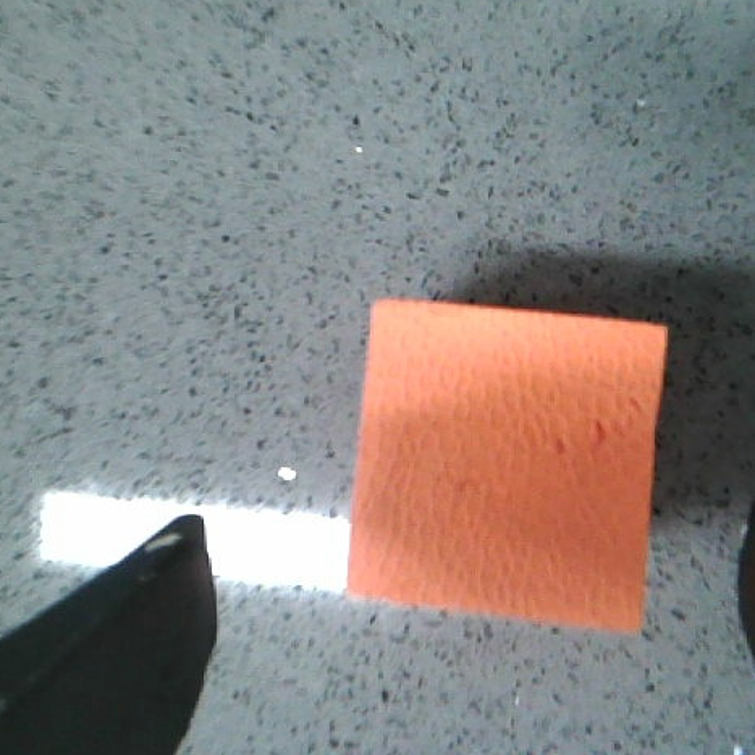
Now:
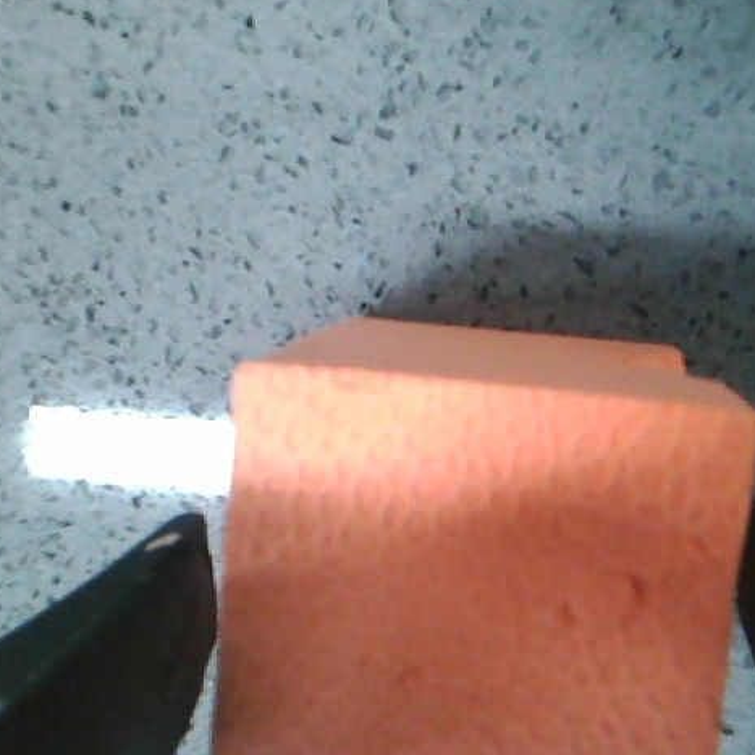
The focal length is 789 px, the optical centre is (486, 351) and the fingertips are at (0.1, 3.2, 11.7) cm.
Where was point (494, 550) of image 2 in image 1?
[517, 408]
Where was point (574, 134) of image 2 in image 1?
[568, 193]
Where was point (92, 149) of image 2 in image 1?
[247, 201]
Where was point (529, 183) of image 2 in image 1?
[538, 224]
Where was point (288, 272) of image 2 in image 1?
[374, 283]
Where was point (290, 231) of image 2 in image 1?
[377, 256]
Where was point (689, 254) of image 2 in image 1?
[645, 272]
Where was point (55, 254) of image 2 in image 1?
[216, 271]
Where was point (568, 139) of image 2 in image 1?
[564, 196]
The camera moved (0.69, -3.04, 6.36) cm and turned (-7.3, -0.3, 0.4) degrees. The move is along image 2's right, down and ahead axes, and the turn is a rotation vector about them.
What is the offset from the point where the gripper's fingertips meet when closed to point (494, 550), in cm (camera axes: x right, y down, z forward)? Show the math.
Same point in image 1: (517, 408)
Lens distortion: small
Corrected for the turn = (517, 408) rotated by (7.3, 0.3, -0.4) degrees = (521, 307)
Disparity in y = 307 - 550 = -243 px
Pixels from centre = 307 - 351 = -44 px
Depth = (focal length · move down - pixels from centre · move ahead) / disparity = (789 · (-3.04) - (-44) · 6.36) / (-243) = (-2398.56 - (-279.84)) / (-243) = -2118.72 / (-243) = 8.7 cm
Right of the camera = (x - centre x) · depth / focal length = (494 - 486) · 8.7 / 789 = 0.1 cm
Down from the camera = (y - centre y) · depth / focal length = (550 - 351) · 8.7 / 789 = 2.2 cm
From the fingertips = (right, down, depth) - fingertips = (0.1, 2.2, 8.7) - (0.1, 3.2, 11.7) = (0.0, -1.0, -3.0) cm
If I closed now, would that point be between the fingertips? no
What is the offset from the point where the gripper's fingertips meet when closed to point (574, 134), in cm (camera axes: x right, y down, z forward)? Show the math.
Same point in image 1: (568, 193)
Lens distortion: small
Corrected for the turn = (568, 193) rotated by (7.3, 0.3, -0.4) degrees = (574, 84)
Disparity in y = 84 - 134 = -50 px
Pixels from centre = 84 - 351 = -267 px
Depth = (focal length · move down - pixels from centre · move ahead) / disparity = (789 · (-3.04) - (-267) · 6.36) / (-50) = (-2398.56 - (-1698.12)) / (-50) = -700.44 / (-50) = 14.0 cm
Right of the camera = (x - centre x) · depth / focal length = (574 - 486) · 14.0 / 789 = 1.6 cm
Down from the camera = (y - centre y) · depth / focal length = (134 - 351) · 14.0 / 789 = -3.9 cm
From the fingertips = (right, down, depth) - fingertips = (1.6, -3.9, 14.0) - (0.1, 3.2, 11.7) = (1.5, -7.1, 2.3) cm
If I closed now, would that point be between the fingertips? no
